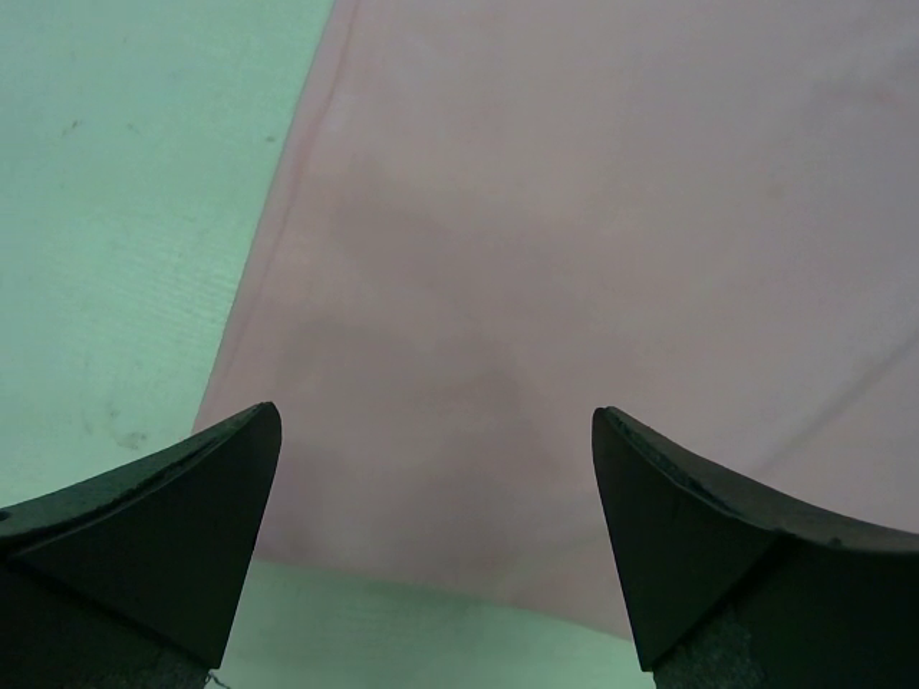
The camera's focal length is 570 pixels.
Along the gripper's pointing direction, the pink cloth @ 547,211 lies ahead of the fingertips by 0.130 m.
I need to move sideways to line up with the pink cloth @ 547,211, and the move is 0.044 m right.
